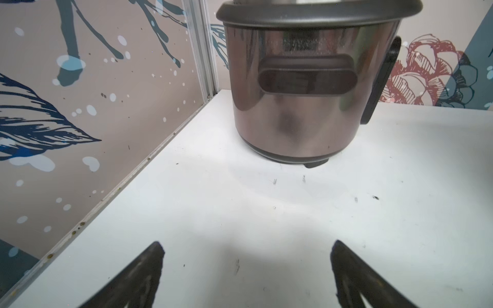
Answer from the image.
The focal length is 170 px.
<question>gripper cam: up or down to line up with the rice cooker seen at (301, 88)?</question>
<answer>up</answer>
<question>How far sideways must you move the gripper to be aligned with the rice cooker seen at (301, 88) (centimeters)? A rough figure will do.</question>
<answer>right by 4</answer>
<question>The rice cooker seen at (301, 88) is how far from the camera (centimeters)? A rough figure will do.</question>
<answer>14</answer>
